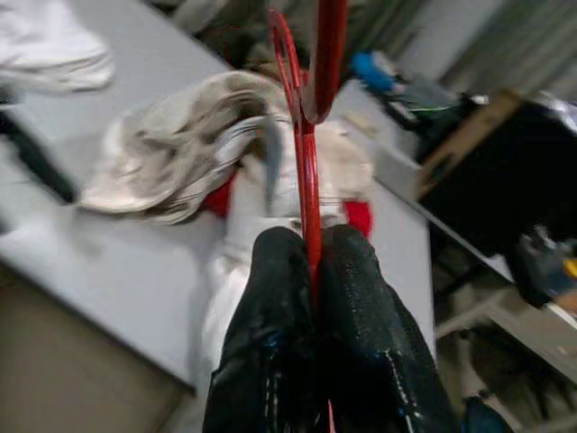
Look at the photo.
### How do the point at (186,260) and the point at (317,244) compare, which is closer to the camera?
The point at (317,244)

### Camera-wise, the point at (125,281) or the point at (297,284), which is closer?
The point at (297,284)

### From the camera, how far is the point at (54,81) (centimetres)? No need to be exact. Say it as you would aloud.
Fifty-one centimetres

### Estimate depth: the point at (131,118). Measure in centimetres. No need to be exact. Say it as you would aloud.
Forty-three centimetres

### Report the depth value at the point at (131,161). Measure in centimetres. No need to be exact. Say it as you would aloud.
Forty-three centimetres

### Distance of the point at (297,284) relative to the point at (186,260) (centimetres)? No need to be exact. Say it as you would aloud.
Thirty-nine centimetres

